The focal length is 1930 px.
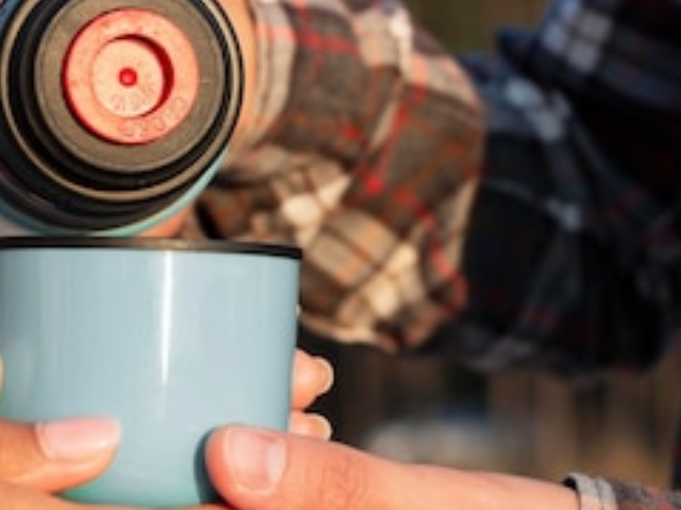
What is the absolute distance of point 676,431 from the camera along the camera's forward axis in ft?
7.65

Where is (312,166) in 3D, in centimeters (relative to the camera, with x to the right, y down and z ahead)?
(-4, -11, 246)

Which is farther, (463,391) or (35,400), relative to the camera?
(463,391)

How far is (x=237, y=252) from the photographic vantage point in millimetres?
1559

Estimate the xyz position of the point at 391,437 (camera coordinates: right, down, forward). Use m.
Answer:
(0.70, 2.48, 26.27)

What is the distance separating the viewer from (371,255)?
256 centimetres

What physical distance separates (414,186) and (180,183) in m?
0.93

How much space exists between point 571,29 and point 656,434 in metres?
24.7

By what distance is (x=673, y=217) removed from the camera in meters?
2.61

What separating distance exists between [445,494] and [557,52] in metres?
1.21

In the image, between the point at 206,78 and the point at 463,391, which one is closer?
the point at 206,78

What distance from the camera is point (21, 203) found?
5.48 feet

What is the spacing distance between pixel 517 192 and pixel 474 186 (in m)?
0.06

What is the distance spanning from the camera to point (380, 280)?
2578 millimetres

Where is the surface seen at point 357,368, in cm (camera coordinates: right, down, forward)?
(27, 179, 3041)

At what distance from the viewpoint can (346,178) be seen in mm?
2498

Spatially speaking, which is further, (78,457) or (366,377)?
(366,377)

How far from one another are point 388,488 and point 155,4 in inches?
17.3

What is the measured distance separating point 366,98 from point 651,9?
0.41m

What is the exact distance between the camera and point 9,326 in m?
1.56

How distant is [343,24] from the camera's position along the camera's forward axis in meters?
2.43
